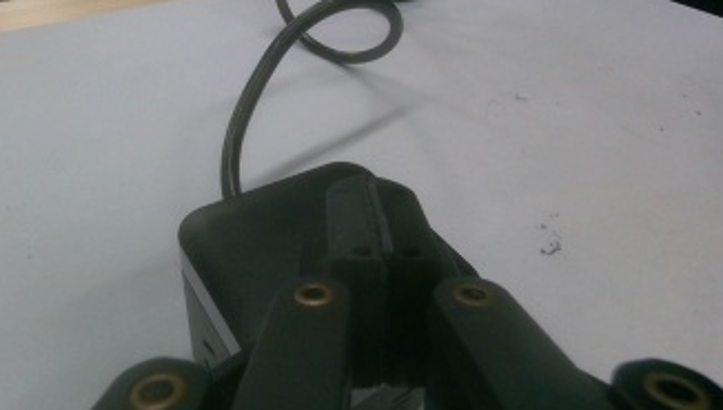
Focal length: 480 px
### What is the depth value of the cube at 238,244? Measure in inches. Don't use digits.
four inches

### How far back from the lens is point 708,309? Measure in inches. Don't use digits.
eight inches

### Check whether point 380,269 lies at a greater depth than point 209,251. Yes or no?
no

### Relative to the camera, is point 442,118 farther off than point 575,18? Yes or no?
no

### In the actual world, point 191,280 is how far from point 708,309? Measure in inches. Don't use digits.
eight inches

